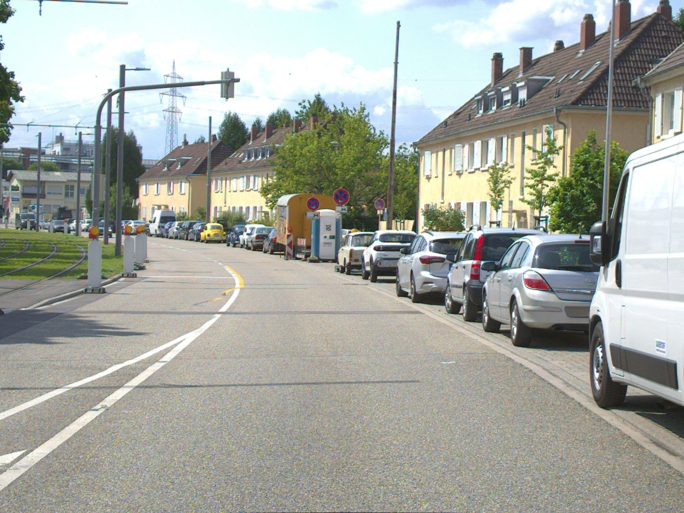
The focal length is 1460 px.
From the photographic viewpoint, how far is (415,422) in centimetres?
1114

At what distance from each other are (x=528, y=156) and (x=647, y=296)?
53.9 meters

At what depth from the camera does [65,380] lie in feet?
45.9

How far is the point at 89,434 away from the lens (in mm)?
10383

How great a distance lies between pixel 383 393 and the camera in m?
13.0

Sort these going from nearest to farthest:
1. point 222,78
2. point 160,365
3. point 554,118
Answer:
point 160,365
point 222,78
point 554,118

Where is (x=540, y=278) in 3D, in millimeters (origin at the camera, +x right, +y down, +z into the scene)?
(2490, 279, 18401)

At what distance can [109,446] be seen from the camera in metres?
9.74

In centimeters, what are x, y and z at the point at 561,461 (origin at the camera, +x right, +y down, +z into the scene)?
(140, 129, 933)

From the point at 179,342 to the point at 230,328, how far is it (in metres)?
2.58

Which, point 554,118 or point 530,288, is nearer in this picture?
point 530,288

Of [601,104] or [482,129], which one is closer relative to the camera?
[601,104]

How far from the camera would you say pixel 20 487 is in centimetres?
832

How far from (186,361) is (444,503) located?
8465 mm

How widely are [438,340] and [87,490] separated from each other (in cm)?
1135

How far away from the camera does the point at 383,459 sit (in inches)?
370

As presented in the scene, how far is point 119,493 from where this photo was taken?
325 inches

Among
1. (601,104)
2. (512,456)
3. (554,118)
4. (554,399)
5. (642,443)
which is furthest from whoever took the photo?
(554,118)

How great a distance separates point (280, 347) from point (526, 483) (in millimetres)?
9653

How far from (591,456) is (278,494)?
2.48m

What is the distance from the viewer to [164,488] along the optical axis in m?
8.31

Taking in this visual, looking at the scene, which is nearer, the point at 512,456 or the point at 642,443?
the point at 512,456

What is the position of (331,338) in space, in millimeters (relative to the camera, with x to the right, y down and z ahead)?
(-137, 1088, 19463)
